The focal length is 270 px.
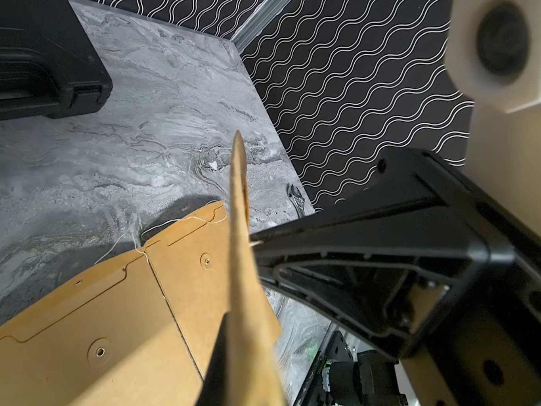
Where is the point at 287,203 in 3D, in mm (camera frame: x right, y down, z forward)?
(36, -2, 654)

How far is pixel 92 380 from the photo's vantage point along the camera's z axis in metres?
0.265

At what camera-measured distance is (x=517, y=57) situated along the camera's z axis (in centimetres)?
7.5

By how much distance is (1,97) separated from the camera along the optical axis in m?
0.234

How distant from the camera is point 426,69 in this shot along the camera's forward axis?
0.576 m

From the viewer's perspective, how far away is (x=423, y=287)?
113mm

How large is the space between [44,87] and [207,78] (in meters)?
0.359

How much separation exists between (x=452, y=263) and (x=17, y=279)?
342mm

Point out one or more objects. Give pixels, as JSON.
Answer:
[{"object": "file bag", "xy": [241, 263]}]

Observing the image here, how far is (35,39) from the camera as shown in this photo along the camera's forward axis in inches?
9.86

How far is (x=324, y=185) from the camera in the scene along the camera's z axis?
29.88 inches

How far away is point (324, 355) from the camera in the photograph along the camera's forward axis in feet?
1.861

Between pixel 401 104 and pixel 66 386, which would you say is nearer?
pixel 66 386

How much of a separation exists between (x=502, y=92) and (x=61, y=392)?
0.365m

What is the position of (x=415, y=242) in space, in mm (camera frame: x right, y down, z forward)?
(50, 12, 100)

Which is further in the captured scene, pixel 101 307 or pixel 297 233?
pixel 101 307

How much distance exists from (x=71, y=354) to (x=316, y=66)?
2.349 feet
